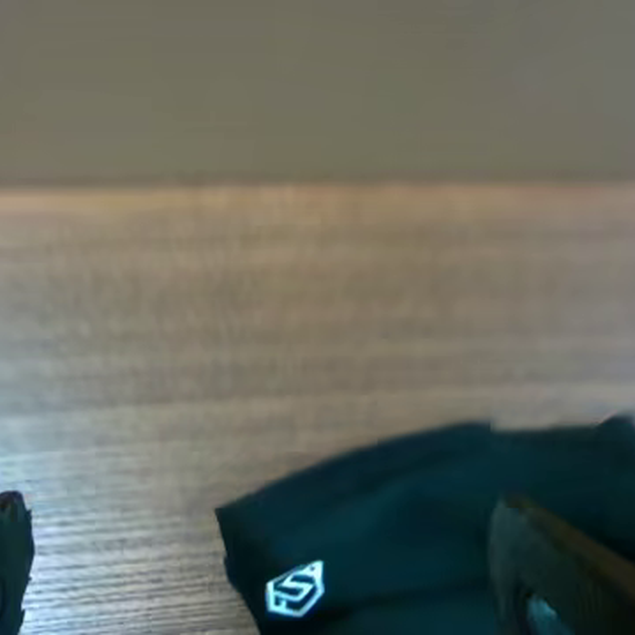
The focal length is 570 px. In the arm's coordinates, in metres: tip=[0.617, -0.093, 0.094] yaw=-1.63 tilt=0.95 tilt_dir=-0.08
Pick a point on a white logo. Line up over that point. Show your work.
White logo: at (295, 591)
Where the gripper would land: (252, 568)
Offset right in the image ≈ 0.013 m
Offset up in the image ≈ -0.006 m
Image right, in the arm's axes = (cos(yaw), sin(yaw)) = (cos(-1.63), sin(-1.63)) = (-0.059, -0.998)
Image up, in the arm's axes = (-sin(yaw), cos(yaw)) = (0.998, -0.059)
Move = offset right * image right + offset up * image up = 0.013 * (-0.059, -0.998) + (-0.006) * (0.998, -0.059) = (-0.007, -0.013) m
New position = tip + move = (0.617, -0.093) + (-0.007, -0.013) = (0.610, -0.106) m
Length of the move = sqrt((-0.007)^2 + (-0.013)^2) = 0.015 m
Lined up before moving (within 0.02 m)? 0.015 < 0.02, so yes
